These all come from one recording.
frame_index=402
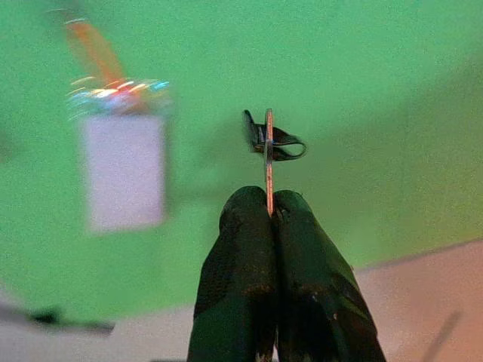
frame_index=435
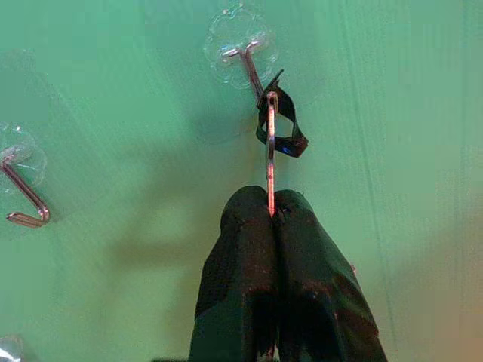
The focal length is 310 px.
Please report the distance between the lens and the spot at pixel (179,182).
121mm
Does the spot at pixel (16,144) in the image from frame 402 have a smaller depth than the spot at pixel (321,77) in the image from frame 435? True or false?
false
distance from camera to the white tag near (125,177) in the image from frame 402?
232mm
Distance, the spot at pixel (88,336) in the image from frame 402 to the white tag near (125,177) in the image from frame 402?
264mm
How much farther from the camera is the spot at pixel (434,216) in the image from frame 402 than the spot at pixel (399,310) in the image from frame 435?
144mm
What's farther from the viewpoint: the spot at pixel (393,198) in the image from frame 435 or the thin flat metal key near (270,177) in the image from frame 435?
the spot at pixel (393,198) in the image from frame 435
